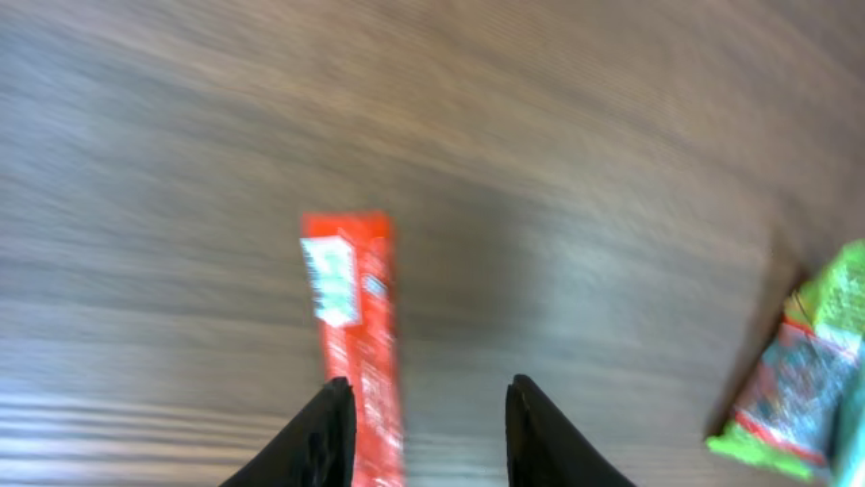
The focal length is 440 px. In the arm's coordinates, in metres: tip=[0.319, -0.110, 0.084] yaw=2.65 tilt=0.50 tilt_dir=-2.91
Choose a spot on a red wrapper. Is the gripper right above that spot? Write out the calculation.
Red wrapper: at (346, 242)
Where the gripper would land: (343, 296)
Gap right in the picture ≈ 0.002 m
Gap up in the picture ≈ 0.022 m
Picture right, in the arm's axes = (cos(yaw), sin(yaw)) = (cos(2.65), sin(2.65)) = (-0.882, 0.472)
Picture up, in the arm's axes = (-sin(yaw), cos(yaw)) = (-0.472, -0.882)
Move = gap right × picture right + gap up × picture up = 0.002 × (-0.882, 0.472) + 0.022 × (-0.472, -0.882) = (-0.012, -0.018) m
Target = tip + move = (0.319, -0.110) + (-0.012, -0.018) = (0.307, -0.128) m
Length of the move = √((-0.012)² + (-0.018)²) = 0.022 m
Lined up (within 0.02 m)? 0.022 ≥ 0.02, so no
